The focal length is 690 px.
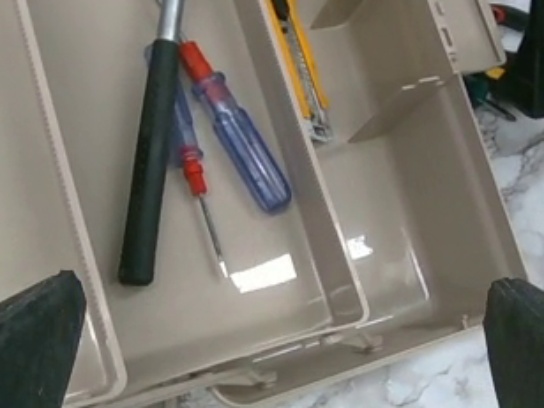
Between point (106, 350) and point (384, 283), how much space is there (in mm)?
306

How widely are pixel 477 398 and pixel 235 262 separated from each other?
25.6 cm

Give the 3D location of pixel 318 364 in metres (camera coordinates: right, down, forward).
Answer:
(0.027, 0.092, 0.396)

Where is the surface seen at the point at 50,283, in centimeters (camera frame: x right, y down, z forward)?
(-4.4, 1.6, 14.2)

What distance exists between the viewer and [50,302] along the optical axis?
13.6cm

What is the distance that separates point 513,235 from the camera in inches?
16.99

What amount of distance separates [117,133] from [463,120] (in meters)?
0.228

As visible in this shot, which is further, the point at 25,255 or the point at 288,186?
the point at 288,186

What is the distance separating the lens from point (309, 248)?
0.381 metres

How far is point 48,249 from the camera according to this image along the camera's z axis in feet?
0.941

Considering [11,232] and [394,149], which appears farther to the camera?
[394,149]

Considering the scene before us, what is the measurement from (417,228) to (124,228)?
10.14 inches

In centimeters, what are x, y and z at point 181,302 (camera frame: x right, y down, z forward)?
(-4.6, 5.1, 35.6)

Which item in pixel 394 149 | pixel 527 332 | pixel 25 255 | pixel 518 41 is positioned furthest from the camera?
pixel 518 41

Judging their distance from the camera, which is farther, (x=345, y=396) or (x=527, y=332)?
(x=345, y=396)

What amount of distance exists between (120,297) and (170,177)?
6.8cm

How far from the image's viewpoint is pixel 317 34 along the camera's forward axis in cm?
56.4

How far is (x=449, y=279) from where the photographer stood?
501 millimetres

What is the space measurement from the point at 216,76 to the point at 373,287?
21.8 centimetres

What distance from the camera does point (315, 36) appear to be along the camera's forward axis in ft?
1.849

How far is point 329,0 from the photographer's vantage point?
1.736 feet

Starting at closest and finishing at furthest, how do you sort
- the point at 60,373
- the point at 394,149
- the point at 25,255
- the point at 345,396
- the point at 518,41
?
the point at 60,373 < the point at 25,255 < the point at 345,396 < the point at 394,149 < the point at 518,41

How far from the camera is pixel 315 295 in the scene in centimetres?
37.5
